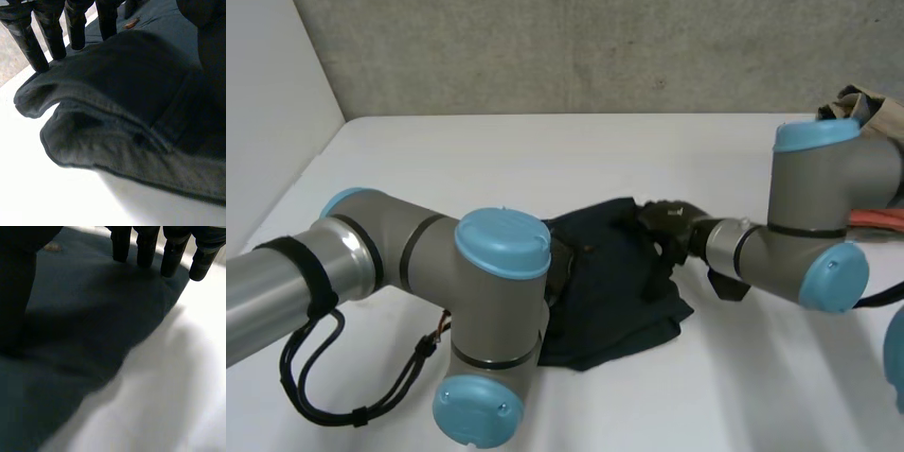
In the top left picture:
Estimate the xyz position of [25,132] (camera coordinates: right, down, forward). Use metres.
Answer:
(-0.123, 0.028, 0.260)

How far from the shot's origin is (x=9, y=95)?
45.1cm

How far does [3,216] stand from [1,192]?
3.3 cm

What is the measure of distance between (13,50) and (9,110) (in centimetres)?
30.8

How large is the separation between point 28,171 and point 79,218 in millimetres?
92

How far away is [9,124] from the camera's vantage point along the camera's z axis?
1.017 ft

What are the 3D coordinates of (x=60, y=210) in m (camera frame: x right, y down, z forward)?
(-0.041, 0.077, 0.143)

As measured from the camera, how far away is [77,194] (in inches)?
5.81

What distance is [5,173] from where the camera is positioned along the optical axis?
8.39 inches

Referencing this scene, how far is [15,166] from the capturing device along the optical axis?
214 millimetres

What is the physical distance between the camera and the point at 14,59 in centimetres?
59.1

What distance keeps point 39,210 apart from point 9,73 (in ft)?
1.839

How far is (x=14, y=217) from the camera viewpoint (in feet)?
0.526

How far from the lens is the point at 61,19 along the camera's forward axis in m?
0.625

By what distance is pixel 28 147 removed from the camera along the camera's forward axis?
23.0cm

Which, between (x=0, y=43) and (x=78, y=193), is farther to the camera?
(x=0, y=43)

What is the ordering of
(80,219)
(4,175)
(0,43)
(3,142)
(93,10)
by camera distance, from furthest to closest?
(93,10) → (0,43) → (3,142) → (4,175) → (80,219)

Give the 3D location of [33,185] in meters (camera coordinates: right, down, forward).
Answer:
(-0.077, 0.071, 0.177)

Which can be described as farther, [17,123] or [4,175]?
[17,123]

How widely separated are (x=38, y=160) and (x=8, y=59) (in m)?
0.505

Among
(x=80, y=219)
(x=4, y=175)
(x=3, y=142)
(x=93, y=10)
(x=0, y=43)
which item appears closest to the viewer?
(x=80, y=219)
